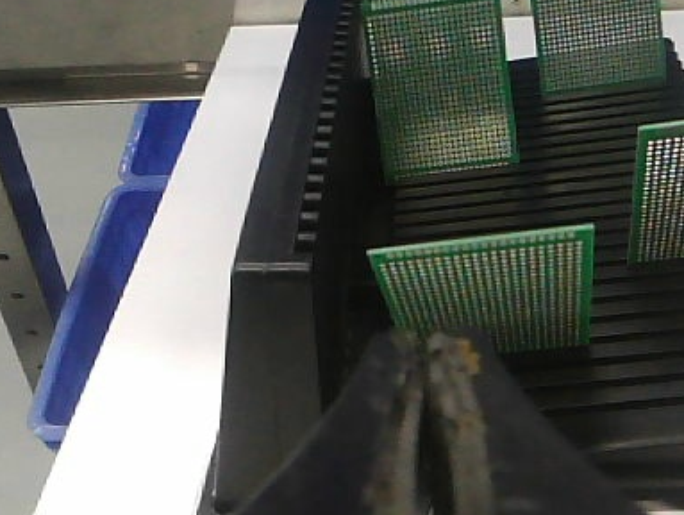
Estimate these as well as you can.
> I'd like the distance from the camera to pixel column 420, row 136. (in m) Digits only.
0.379
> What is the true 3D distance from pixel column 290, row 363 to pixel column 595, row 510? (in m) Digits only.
0.175
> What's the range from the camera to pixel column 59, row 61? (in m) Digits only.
0.613
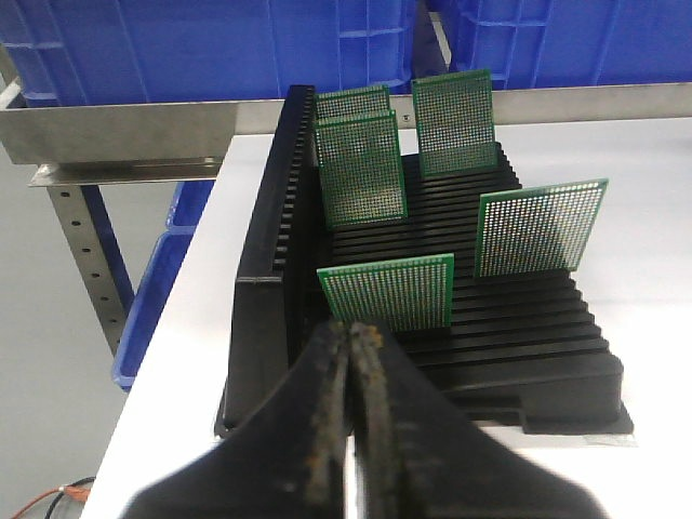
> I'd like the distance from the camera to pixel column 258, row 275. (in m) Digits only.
0.229
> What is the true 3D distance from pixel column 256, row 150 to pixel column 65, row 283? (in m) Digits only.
1.227
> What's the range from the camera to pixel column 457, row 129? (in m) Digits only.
0.416
